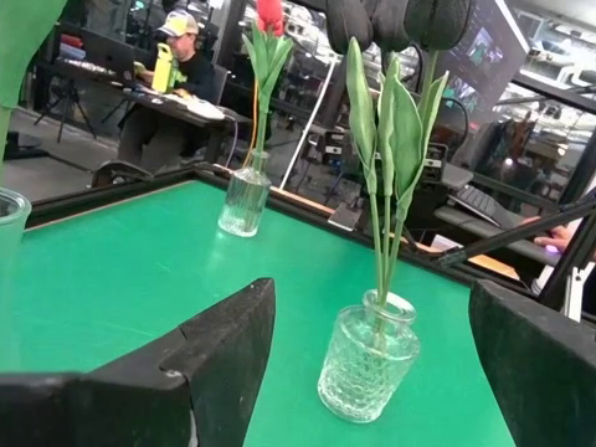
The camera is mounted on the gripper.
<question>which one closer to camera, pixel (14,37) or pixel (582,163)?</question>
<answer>pixel (14,37)</answer>
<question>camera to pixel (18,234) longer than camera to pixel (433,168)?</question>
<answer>no</answer>
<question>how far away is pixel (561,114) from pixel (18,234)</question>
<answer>155.3 inches</answer>
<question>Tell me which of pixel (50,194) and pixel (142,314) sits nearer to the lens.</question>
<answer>pixel (142,314)</answer>
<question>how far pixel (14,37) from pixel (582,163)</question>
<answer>156.3 inches</answer>
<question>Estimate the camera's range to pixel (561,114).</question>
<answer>126.3 inches</answer>
